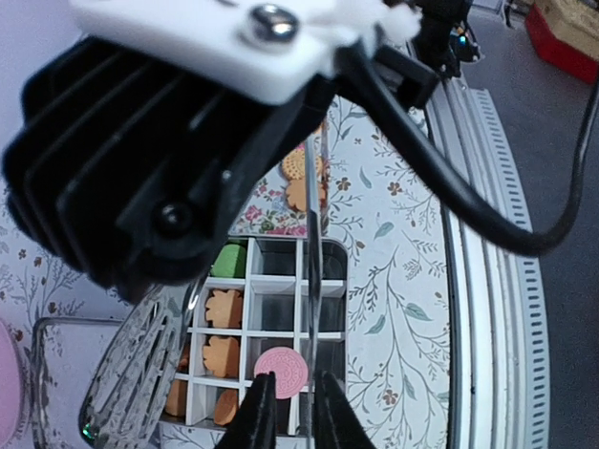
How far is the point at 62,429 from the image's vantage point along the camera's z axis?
260mm

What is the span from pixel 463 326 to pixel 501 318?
51 millimetres

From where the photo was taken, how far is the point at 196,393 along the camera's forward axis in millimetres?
252

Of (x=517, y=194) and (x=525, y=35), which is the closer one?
(x=517, y=194)

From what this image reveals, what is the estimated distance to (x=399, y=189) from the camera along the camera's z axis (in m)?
0.382

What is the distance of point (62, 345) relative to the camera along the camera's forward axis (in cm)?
30.1

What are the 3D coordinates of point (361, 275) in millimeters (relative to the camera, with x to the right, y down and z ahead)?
(66, 55, 341)

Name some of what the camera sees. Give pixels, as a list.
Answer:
- pink cookie [281,371]

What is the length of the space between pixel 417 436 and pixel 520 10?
914mm

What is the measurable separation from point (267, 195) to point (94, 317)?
0.835ft

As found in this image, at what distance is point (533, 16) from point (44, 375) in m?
1.132

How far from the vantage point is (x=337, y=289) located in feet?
0.970

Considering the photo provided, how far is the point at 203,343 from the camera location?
0.288 metres

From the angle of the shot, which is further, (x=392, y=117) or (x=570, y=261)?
(x=570, y=261)

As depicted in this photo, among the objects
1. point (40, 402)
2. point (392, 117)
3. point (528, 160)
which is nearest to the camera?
point (392, 117)

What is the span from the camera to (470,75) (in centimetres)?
47.1

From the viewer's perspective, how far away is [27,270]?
339 mm

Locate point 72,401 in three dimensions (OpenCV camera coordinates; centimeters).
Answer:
(-26.2, 20.7, 27.5)
